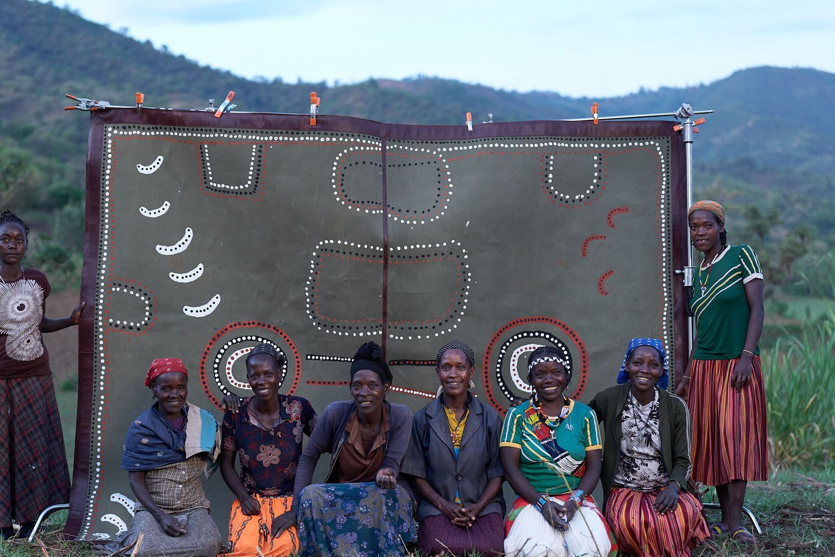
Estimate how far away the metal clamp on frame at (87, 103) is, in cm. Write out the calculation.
Endpoints: (65, 95), (110, 107)
Real size ≈ 25.0 cm
Apparent size = √((110 - 65)² + (107 - 95)²) = 47 px
Focal length ≈ 830 px
Depth = focal length · real size / apparent size = 830 · 25.0 / 47 = 441.5 cm
